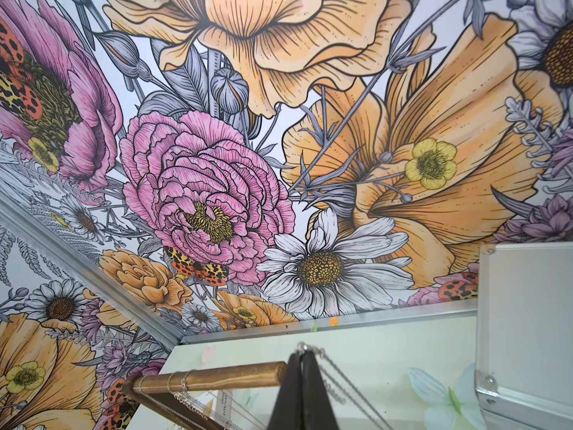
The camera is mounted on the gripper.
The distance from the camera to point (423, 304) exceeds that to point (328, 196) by 7.6 cm.
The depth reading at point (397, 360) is 38.0 cm.
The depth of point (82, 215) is 57.8 cm.
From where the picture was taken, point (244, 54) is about 29.2 cm away.
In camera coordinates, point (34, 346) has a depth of 59.5 cm.
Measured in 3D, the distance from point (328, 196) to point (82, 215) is 56.8 cm.
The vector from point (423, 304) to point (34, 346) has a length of 88.3 cm.
